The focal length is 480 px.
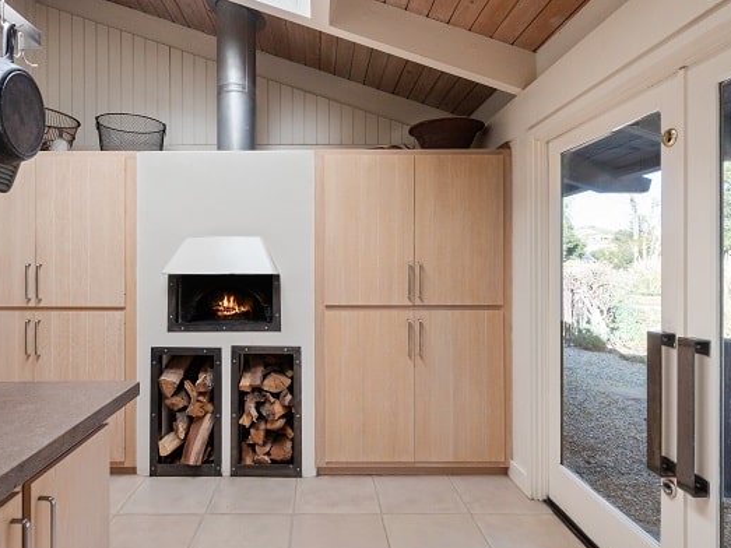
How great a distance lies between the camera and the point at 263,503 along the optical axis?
8.84ft

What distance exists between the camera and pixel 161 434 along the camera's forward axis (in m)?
2.99

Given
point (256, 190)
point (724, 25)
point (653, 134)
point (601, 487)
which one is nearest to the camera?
point (724, 25)

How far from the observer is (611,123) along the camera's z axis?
219 centimetres

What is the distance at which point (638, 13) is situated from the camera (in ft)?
5.95

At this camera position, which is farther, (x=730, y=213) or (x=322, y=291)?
(x=322, y=291)

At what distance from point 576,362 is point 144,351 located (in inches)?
96.9

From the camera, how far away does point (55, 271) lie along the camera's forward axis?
283 centimetres

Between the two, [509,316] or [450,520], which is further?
[509,316]

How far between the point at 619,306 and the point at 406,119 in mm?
2213

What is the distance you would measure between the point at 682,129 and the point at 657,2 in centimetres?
44

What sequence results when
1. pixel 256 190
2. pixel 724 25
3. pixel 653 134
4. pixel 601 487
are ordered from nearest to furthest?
1. pixel 724 25
2. pixel 653 134
3. pixel 601 487
4. pixel 256 190

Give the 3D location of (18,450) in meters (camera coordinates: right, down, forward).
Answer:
(-0.78, 0.40, 1.04)

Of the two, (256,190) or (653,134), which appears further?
(256,190)

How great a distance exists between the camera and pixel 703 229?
169 centimetres

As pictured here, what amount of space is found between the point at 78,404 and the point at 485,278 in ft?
7.69

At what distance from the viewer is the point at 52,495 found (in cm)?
120

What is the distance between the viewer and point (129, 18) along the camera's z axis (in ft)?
11.4

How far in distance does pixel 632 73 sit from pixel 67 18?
12.6ft

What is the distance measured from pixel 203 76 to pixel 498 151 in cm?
229

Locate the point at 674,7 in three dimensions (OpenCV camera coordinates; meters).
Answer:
(1.00, -0.87, 1.64)

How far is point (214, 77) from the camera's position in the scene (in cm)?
363

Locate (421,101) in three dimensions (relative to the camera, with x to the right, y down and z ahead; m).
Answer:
(0.42, -1.33, 3.72)
